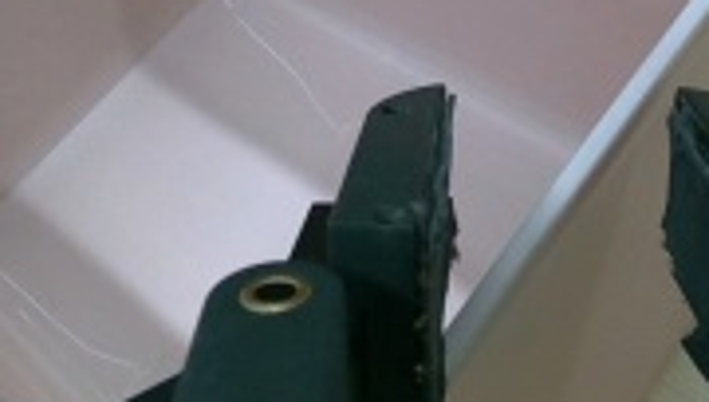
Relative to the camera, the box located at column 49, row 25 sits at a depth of 28 cm.
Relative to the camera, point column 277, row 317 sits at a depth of 7 cm.
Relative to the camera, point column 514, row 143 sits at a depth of 24 cm.
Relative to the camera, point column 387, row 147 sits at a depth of 9 cm.
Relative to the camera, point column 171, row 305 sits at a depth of 26 cm.
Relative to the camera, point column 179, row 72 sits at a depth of 30 cm.
